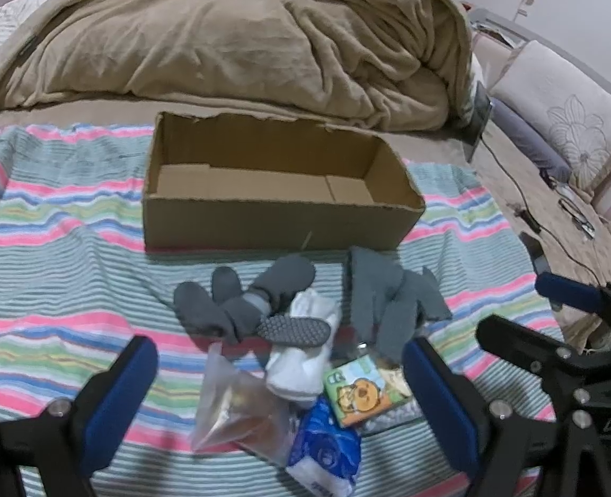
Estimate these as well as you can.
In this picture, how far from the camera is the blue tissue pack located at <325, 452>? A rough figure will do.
19 centimeters

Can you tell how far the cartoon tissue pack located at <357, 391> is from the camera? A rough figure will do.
22 centimeters

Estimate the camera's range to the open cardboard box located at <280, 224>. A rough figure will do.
27 centimeters

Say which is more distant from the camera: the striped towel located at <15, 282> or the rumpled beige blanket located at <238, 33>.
the rumpled beige blanket

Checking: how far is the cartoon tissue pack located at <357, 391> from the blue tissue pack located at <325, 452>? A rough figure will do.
5 centimeters

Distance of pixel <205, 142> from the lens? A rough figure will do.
32 centimeters

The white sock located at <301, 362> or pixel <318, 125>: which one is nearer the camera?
the white sock located at <301, 362>

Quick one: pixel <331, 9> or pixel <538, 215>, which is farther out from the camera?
pixel <538, 215>

